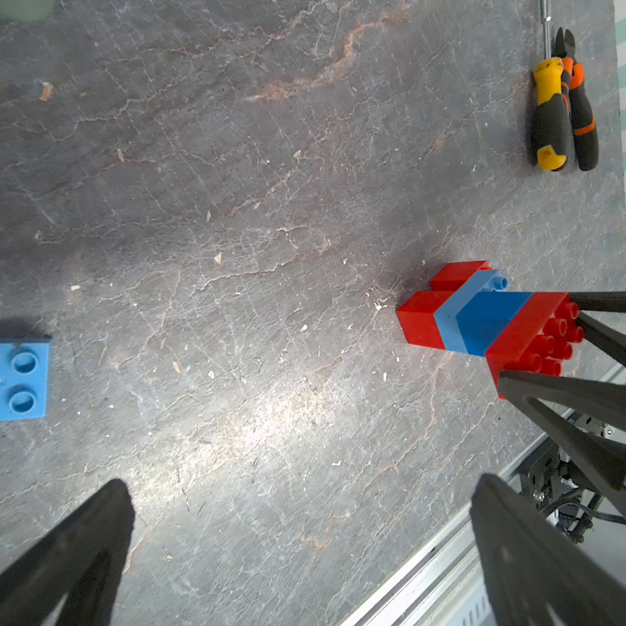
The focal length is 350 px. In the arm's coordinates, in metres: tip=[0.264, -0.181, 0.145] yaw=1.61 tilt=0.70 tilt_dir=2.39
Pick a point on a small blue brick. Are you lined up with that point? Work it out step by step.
Small blue brick: at (1, 368)
Where the gripper would land if lowered straight down: (184, 395)
Offset right in the image ≈ -0.082 m
Offset up in the image ≈ 0.024 m
Image right, in the arm's axes = (cos(yaw), sin(yaw)) = (cos(1.61), sin(1.61)) = (-0.039, 0.999)
Image up, in the arm's axes = (-sin(yaw), cos(yaw)) = (-0.999, -0.039)
Move = offset right * image right + offset up * image up = -0.082 * (-0.039, 0.999) + 0.024 * (-0.999, -0.039) = (-0.021, -0.083) m
Goal = tip + move = (0.264, -0.181) + (-0.021, -0.083) = (0.243, -0.264) m
Distance to move = sqrt((-0.021)^2 + (-0.083)^2) = 0.086 m
Lined up (within 0.02 m)? 0.086 >= 0.02, so no
